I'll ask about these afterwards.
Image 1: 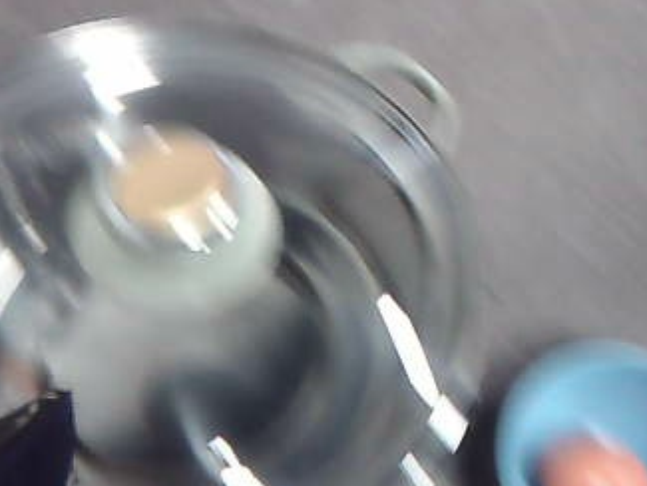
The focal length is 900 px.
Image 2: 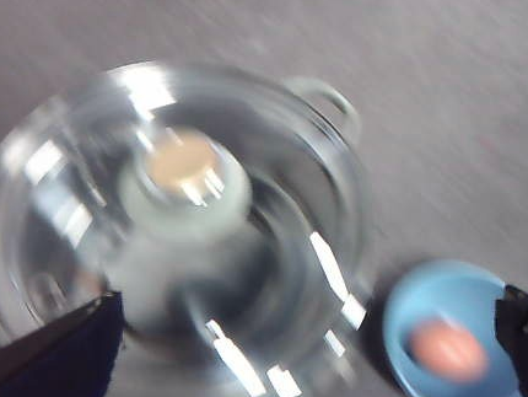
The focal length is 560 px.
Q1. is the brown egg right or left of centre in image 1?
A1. right

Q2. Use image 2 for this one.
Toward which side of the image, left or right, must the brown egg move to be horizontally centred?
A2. left

